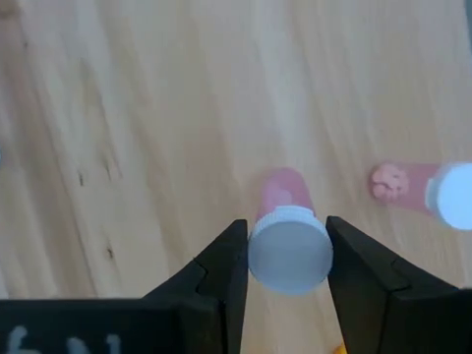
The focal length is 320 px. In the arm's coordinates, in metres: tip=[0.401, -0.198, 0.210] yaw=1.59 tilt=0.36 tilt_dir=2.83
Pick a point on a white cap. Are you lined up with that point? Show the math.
White cap: at (289, 241)
Going straight down, the gripper lands at: (281, 233)
Gap right in the picture ≈ -0.002 m
Gap up in the picture ≈ 0.001 m
Picture right, in the arm's axes = (cos(yaw), sin(yaw)) = (cos(1.59), sin(1.59)) = (-0.019, 1.000)
Picture up, in the arm's axes = (-sin(yaw), cos(yaw)) = (-1.000, -0.019)
Move = gap right · picture right + gap up · picture up = -0.002 · (-0.019, 1.000) + 0.001 · (-1.000, -0.019) = (-0.001, -0.002) m
Goal = tip + move = (0.401, -0.198) + (-0.001, -0.002) = (0.400, -0.200) m
Length of the move = √((-0.001)² + (-0.002)²) = 0.002 m
Lined up (within 0.02 m)? 0.002 < 0.02, so yes
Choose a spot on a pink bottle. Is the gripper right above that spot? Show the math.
Pink bottle: at (450, 191)
Going straight down, the gripper lands at: (281, 233)
Gap right in the picture ≈ 0.068 m
Gap up in the picture ≈ 0.014 m
Picture right, in the arm's axes = (cos(yaw), sin(yaw)) = (cos(1.59), sin(1.59)) = (-0.019, 1.000)
Picture up, in the arm's axes = (-sin(yaw), cos(yaw)) = (-1.000, -0.019)
Move = gap right · picture right + gap up · picture up = 0.068 · (-0.019, 1.000) + 0.014 · (-1.000, -0.019) = (-0.015, 0.068) m
Goal = tip + move = (0.401, -0.198) + (-0.015, 0.068) = (0.386, -0.130) m
Length of the move = √((-0.015)² + 0.068²) = 0.070 m
Lined up (within 0.02 m)? 0.070 ≥ 0.02, so no
